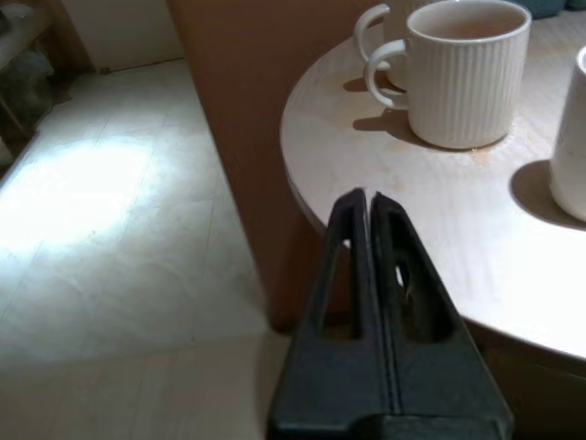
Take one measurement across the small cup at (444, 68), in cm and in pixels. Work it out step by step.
Actual span ~ 12.1 cm
Edge pixels: (373, 54), (520, 83)
Span in the image = sqrt((520 - 373)**2 + (83 - 54)**2) = 150 px
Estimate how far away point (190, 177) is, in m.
1.70
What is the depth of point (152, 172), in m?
1.75
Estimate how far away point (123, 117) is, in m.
2.16
